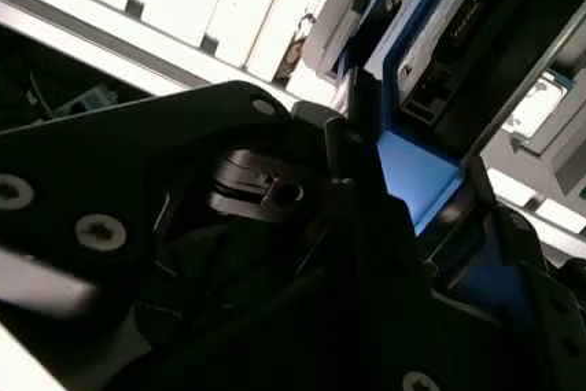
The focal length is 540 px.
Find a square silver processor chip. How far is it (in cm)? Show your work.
Pixel: (549, 91)
Endpoints: (515, 134), (559, 77)
Size in the image = √((559 − 515)² + (134 − 77)²) = 72 px
True size ≈ 3.4 cm
Depth = focal length × true size ÷ size in the image = 540 × 3.4 ÷ 72 = 25.5 cm
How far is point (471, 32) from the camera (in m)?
0.125
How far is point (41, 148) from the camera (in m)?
0.075
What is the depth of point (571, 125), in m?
0.270
